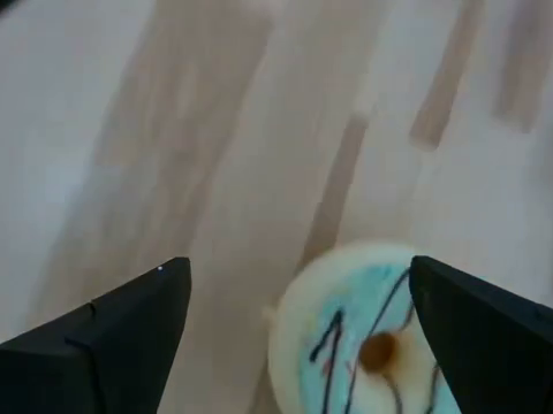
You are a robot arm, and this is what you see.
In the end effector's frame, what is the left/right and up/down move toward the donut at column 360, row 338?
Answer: right: 2.2 cm, down: 3.2 cm
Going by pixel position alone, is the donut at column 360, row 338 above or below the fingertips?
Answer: below
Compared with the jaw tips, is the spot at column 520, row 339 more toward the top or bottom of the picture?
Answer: bottom
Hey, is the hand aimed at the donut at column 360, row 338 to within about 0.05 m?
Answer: yes
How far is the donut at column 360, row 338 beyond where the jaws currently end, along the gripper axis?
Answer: roughly 1.2 cm
